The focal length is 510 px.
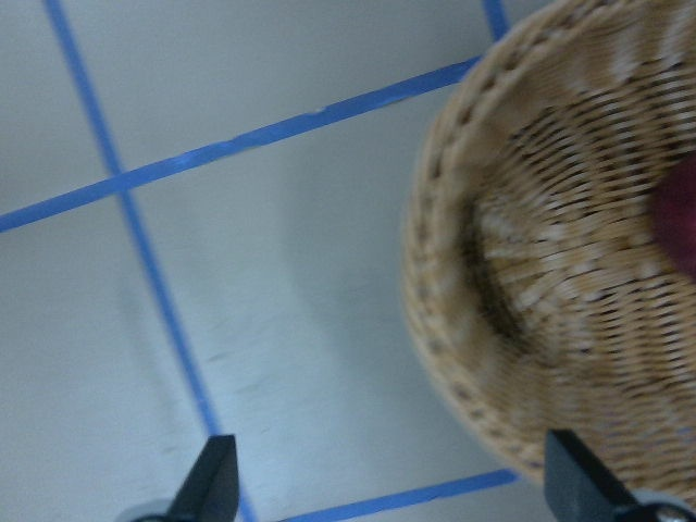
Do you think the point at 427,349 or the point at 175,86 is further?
the point at 175,86

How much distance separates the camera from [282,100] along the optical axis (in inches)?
11.21

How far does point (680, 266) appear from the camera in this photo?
24.2 cm

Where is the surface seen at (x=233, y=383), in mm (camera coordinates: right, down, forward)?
(-72, 76, 313)

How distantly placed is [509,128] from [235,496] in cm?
20.7

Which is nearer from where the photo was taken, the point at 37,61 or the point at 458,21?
the point at 458,21

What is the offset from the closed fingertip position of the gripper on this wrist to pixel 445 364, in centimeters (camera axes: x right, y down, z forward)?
(3.1, -1.1, 6.7)

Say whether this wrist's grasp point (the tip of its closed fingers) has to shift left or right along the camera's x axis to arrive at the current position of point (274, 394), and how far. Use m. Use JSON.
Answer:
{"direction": "left", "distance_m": 0.058}

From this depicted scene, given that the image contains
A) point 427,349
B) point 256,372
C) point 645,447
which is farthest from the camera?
point 256,372

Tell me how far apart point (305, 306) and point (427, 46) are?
0.16m

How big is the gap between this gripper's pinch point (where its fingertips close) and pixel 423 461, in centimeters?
16.6

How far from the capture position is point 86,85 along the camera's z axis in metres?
0.29

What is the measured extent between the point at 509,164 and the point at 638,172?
0.218 ft

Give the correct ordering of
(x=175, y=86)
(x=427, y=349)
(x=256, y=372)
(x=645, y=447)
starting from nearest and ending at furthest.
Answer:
(x=427, y=349) → (x=645, y=447) → (x=175, y=86) → (x=256, y=372)

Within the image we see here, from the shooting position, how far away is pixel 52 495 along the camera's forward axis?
337 mm

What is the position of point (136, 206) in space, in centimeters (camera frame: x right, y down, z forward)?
(-12.7, -3.3, 30.1)

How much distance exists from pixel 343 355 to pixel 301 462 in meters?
0.08

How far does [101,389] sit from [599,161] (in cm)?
32.3

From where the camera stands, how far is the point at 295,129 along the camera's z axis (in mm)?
287

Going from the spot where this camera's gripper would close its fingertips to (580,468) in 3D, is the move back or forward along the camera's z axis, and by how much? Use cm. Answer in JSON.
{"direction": "back", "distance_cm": 3.8}

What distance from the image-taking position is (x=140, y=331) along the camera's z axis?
1.026 ft

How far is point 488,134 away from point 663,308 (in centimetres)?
13.6

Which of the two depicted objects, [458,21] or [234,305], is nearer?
[458,21]

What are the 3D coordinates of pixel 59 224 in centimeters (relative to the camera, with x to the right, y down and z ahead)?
(-17.7, -2.2, 30.7)

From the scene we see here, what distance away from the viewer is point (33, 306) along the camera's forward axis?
12.47 inches

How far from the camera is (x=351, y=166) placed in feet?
0.94

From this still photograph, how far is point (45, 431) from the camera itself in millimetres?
330
